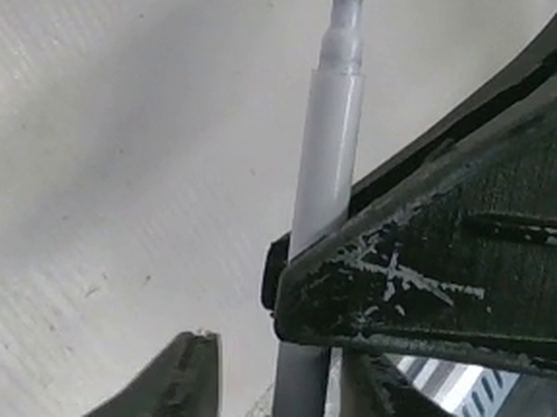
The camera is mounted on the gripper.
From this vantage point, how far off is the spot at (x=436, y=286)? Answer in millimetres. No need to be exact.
127
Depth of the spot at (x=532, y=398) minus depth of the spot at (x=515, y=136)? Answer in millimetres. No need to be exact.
307
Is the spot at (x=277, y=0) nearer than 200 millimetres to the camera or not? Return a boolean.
false
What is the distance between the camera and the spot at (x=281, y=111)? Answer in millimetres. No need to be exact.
303
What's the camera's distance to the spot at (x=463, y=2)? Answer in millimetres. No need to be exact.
388
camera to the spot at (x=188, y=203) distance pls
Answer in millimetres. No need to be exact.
272
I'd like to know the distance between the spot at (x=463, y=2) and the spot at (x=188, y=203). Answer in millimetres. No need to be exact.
199
